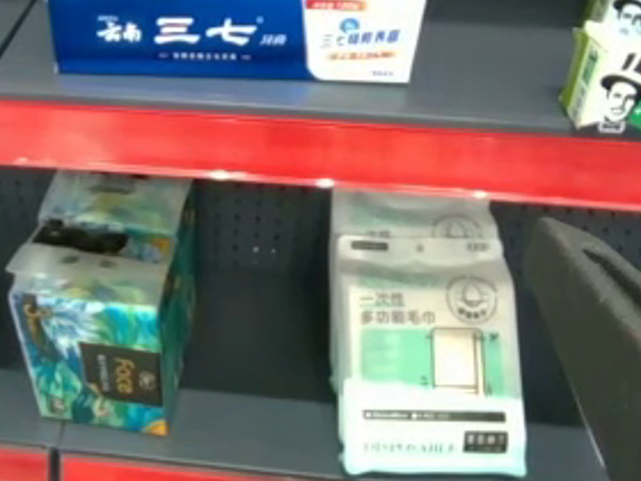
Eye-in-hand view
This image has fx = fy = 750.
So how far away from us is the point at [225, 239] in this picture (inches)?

35.6

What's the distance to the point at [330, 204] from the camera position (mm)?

834

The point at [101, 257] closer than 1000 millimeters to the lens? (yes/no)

yes

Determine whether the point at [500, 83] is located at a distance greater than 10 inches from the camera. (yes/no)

yes

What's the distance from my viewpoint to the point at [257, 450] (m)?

0.724

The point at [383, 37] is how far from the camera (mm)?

478

